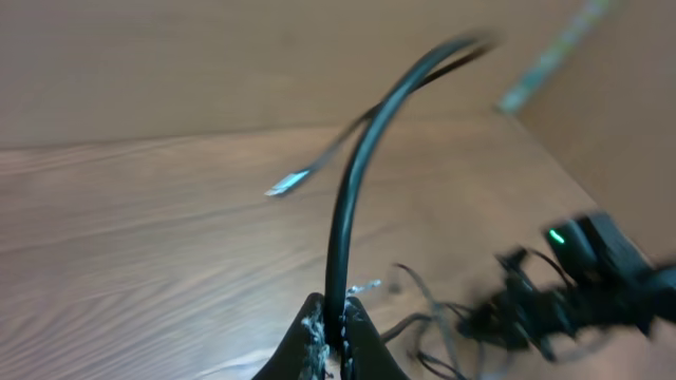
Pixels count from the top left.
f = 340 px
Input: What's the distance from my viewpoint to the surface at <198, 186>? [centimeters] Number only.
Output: 53.4
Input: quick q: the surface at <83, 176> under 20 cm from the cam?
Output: no
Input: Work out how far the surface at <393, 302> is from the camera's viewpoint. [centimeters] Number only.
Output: 51.5
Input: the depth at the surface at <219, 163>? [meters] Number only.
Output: 0.575
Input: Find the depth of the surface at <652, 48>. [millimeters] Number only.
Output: 740
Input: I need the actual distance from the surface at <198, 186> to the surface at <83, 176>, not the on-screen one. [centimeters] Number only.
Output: 15.3
